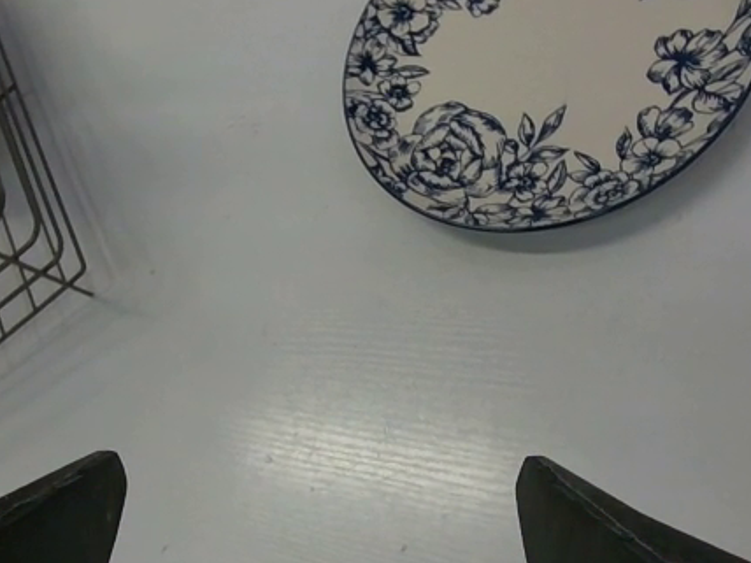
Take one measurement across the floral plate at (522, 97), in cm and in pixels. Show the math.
Physical span ≈ 20.6 cm
Edge pixels: (344, 99), (746, 99)
Apparent span = 746 - 344 = 402 px
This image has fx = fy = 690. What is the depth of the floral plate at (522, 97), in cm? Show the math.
Distance from the camera = focal length × physical span / apparent span = 690 × 20.6 / 402 = 35.4 cm
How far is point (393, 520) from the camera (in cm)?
35.2
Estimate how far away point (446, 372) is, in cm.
35.9
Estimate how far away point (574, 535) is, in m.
0.11
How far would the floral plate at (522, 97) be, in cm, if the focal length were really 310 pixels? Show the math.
Distance from the camera = focal length × physical span / apparent span = 310 × 20.6 / 402 = 15.9 cm
